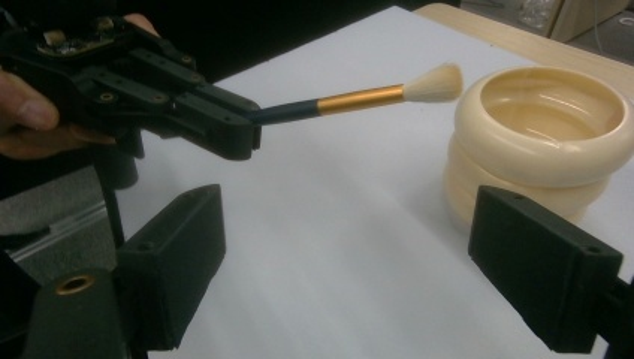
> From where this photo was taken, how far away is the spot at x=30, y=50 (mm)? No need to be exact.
159 millimetres
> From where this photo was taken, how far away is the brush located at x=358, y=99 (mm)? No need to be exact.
128 millimetres
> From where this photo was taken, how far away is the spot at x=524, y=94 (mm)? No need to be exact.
248 millimetres
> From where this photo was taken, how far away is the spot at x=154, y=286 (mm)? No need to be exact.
63 millimetres
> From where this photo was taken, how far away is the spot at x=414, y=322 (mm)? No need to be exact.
224 millimetres
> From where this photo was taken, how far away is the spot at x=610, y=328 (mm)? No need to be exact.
64 millimetres
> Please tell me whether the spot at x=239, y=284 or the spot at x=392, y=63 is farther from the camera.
The spot at x=392, y=63
